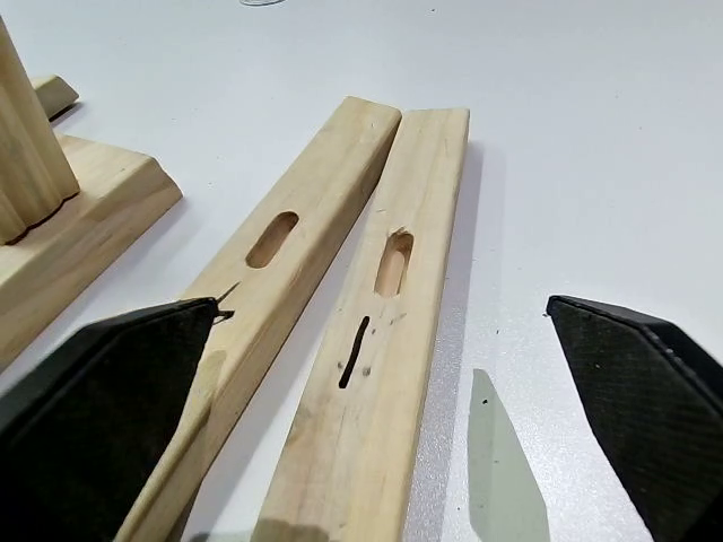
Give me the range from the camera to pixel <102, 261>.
It's roughly 16.9 centimeters from the lens.
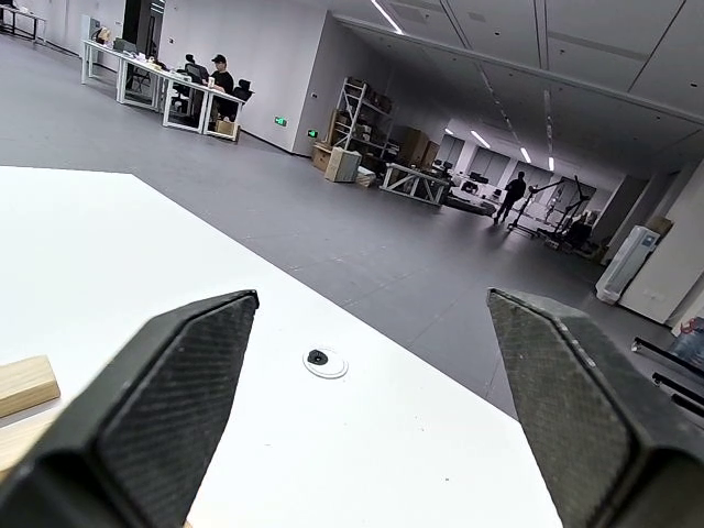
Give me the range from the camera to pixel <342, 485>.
It's roughly 29.8 centimeters from the lens.
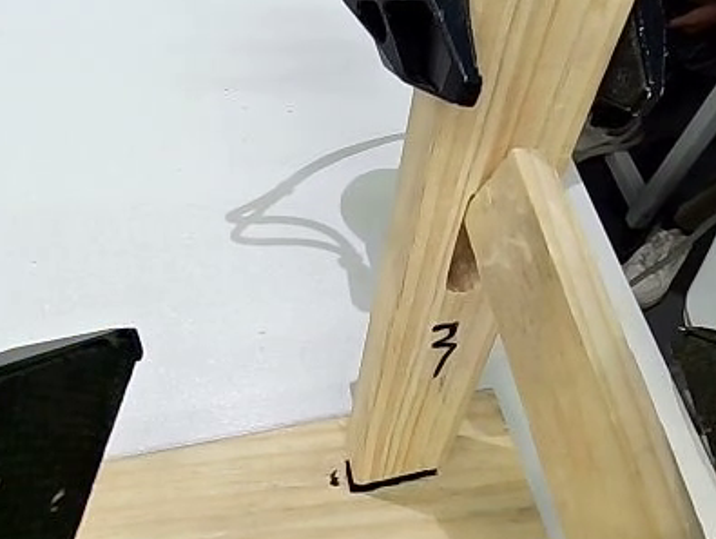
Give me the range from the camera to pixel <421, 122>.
It's roughly 13.3 centimeters from the lens.
